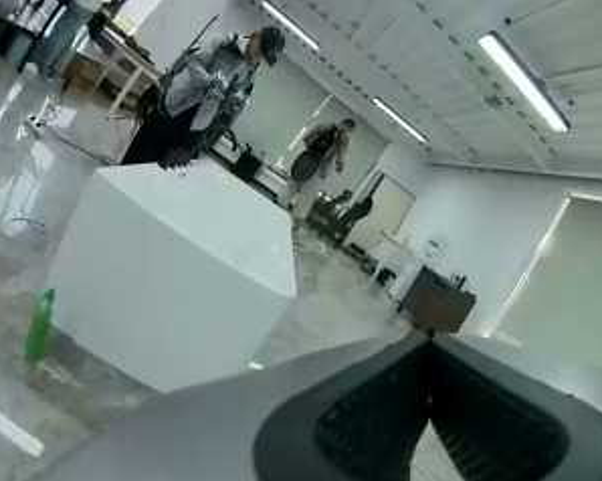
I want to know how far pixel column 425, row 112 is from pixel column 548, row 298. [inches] 130.0 in
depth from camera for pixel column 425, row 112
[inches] 165.1 in
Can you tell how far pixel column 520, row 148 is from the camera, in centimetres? 311.7 cm
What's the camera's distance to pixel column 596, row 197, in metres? 2.203 m
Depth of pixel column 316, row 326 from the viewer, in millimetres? 2335 mm
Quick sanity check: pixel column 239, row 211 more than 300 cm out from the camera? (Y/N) N
